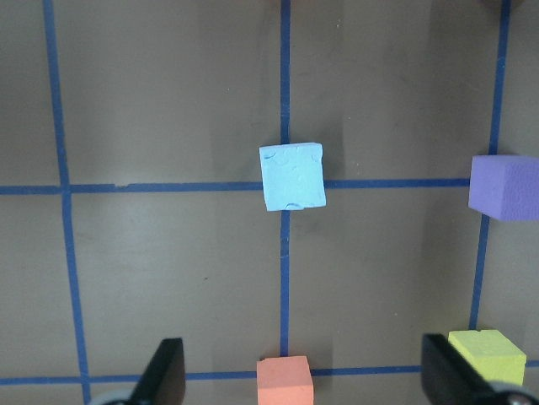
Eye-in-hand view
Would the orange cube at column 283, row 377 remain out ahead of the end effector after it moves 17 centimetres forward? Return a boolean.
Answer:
true
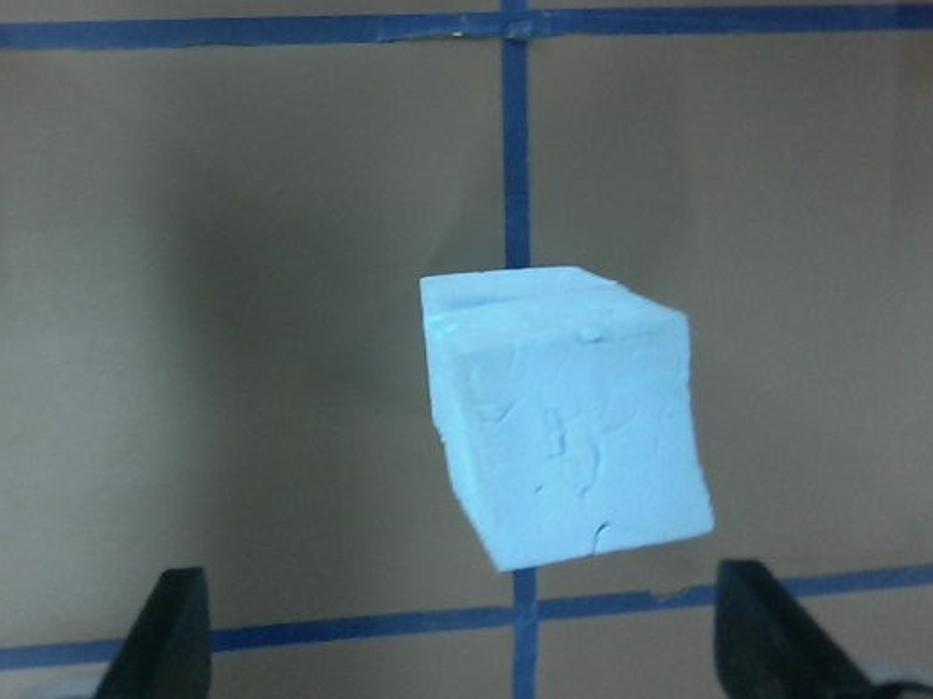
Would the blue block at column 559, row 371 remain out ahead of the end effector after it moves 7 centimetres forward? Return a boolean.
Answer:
false
